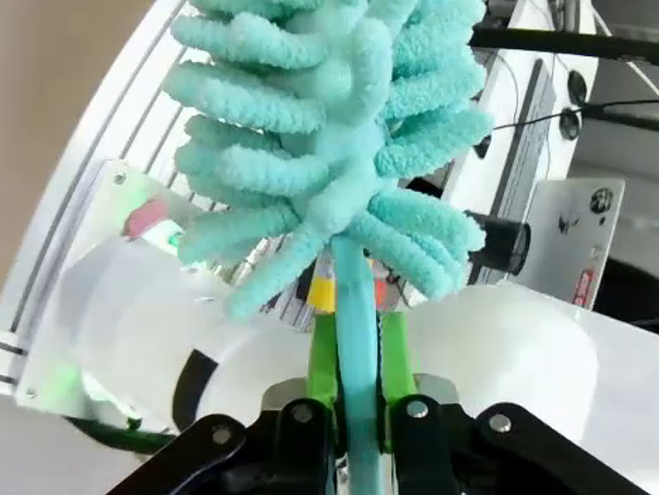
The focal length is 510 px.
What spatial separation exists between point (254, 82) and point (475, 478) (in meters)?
0.098

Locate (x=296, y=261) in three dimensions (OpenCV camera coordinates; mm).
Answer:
(-8, 3, 122)

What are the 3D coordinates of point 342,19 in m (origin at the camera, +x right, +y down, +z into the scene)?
(0.002, -0.048, 0.100)

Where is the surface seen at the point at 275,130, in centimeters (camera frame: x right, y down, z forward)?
(-1.2, -2.5, 10.6)

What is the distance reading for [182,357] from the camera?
0.327 m

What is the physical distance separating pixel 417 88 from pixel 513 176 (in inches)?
32.00

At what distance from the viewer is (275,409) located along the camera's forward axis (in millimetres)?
114

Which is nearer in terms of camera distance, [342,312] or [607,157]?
[342,312]

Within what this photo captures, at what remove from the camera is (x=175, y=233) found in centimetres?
46.3

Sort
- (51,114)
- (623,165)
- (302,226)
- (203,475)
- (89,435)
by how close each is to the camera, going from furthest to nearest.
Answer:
(623,165) → (89,435) → (51,114) → (302,226) → (203,475)

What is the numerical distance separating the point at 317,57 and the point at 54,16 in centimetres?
20.2

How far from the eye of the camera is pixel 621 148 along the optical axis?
236.2cm

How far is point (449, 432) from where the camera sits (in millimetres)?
102

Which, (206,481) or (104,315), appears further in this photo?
(104,315)

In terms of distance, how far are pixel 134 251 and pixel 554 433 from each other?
38.5 cm

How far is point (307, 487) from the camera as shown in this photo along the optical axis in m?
0.087

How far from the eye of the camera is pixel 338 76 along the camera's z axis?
10.3cm

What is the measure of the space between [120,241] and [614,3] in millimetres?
3328

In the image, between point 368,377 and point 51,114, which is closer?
point 368,377

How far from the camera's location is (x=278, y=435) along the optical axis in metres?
0.102

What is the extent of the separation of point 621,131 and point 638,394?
2354 millimetres

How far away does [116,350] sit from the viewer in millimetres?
370

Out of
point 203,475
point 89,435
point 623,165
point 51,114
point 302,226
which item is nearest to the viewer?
point 203,475
